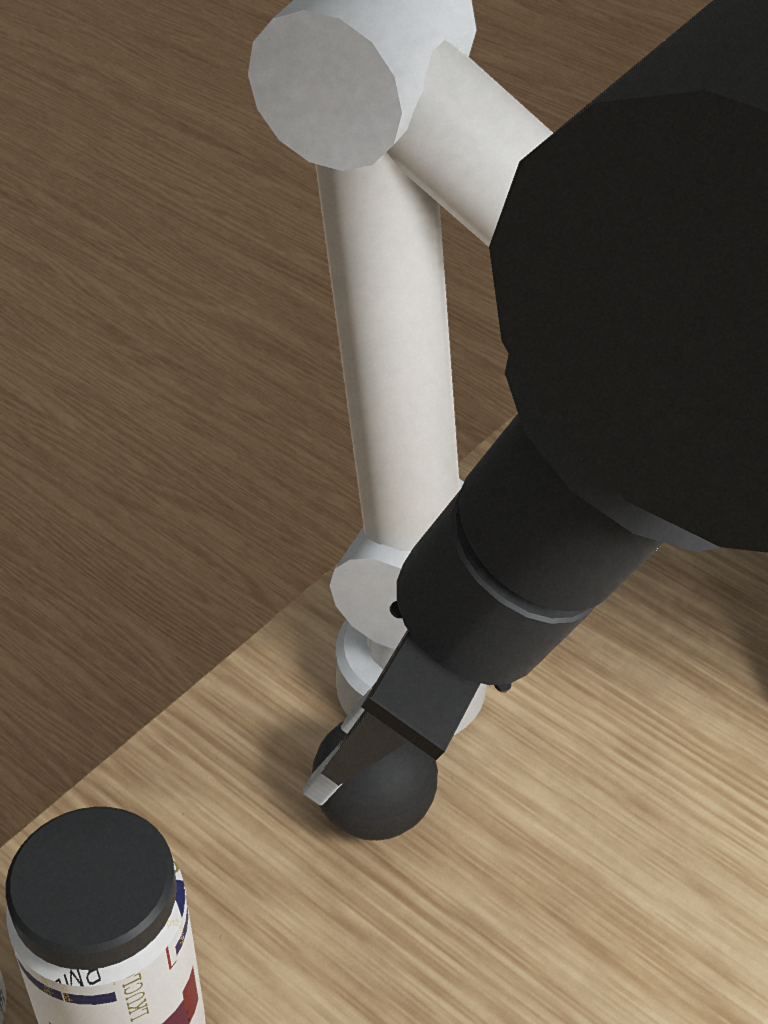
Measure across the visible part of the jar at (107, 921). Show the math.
Physical span ~ 6.3 cm
Edges: (10, 937), (187, 908)
Span in pixels = sqrt((187 - 10)**2 + (937 - 908)**2) = 179 px
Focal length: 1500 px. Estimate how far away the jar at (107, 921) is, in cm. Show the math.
Depth = focal length * physical span / span in pixels = 1500 * 6.3 / 179 = 52.8 cm
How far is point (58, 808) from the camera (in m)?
0.69
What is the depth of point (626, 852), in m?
0.68
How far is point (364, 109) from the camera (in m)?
0.49
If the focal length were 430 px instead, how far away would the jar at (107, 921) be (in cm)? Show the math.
Depth = focal length * physical span / span in pixels = 430 * 6.3 / 179 = 15.1 cm
